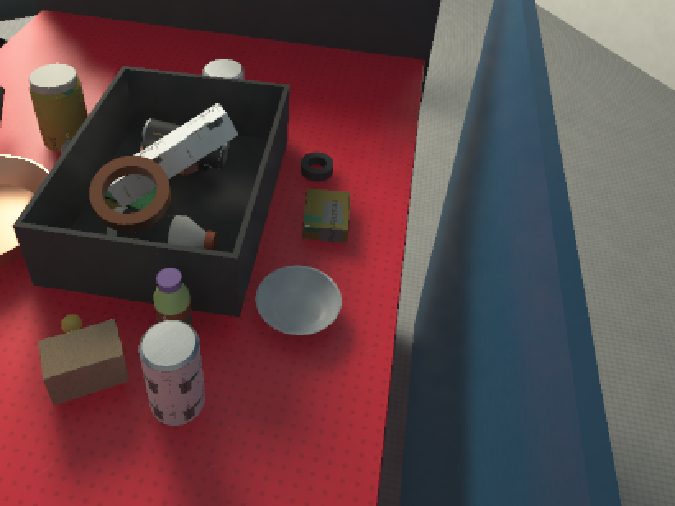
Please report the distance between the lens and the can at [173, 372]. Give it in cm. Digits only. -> 70.5
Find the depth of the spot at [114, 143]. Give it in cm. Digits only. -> 108.9
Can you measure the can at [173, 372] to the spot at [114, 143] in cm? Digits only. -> 54.0
